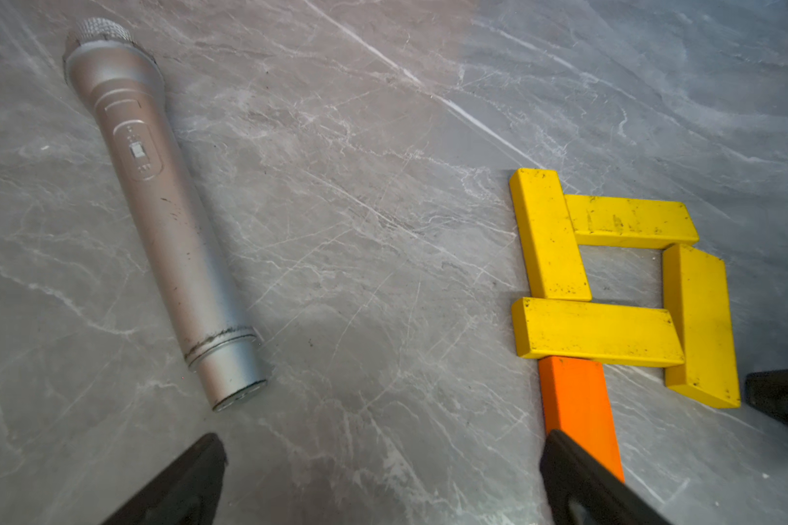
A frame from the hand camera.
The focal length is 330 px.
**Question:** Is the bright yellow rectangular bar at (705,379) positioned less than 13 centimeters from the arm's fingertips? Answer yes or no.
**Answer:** no

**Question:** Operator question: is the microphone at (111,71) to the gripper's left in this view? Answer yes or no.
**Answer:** yes

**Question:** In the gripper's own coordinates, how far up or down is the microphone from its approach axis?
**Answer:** up by 9.5 centimeters

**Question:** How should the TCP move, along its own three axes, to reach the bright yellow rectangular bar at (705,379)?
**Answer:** right by 17.5 centimeters, down by 4.7 centimeters, forward by 7.1 centimeters

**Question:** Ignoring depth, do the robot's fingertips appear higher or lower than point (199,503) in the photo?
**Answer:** higher

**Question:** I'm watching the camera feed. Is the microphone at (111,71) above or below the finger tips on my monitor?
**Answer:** above

